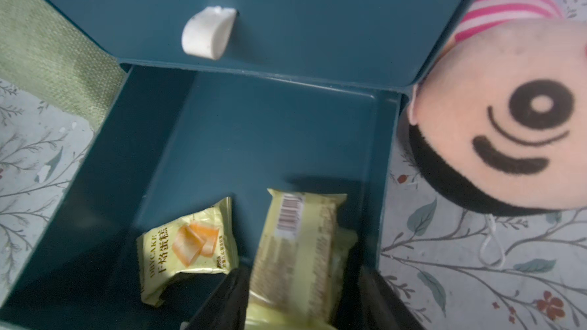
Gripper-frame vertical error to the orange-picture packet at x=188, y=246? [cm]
3.2 cm down
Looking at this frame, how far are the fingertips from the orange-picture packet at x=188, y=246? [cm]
9.8 cm
